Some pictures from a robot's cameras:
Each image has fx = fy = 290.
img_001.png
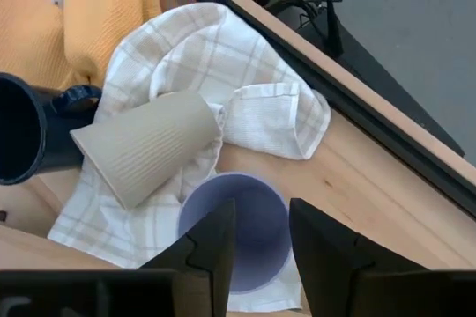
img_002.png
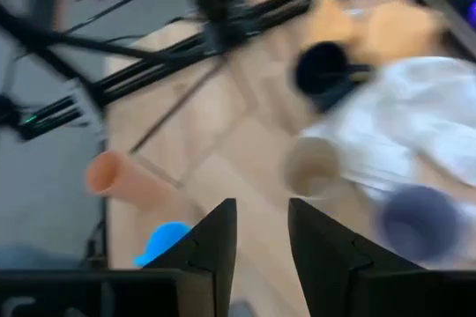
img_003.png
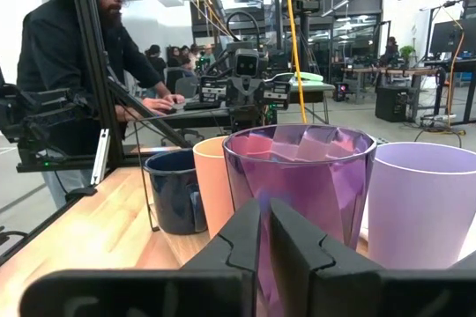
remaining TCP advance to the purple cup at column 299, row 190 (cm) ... 2.3
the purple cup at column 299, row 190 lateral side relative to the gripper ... right
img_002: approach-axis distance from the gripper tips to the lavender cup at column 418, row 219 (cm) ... 17.7
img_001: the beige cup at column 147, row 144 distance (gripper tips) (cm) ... 14.9
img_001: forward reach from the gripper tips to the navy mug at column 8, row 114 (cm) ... 19.3
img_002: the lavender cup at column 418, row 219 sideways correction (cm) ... right 18.7
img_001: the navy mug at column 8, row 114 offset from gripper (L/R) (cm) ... left 24.7
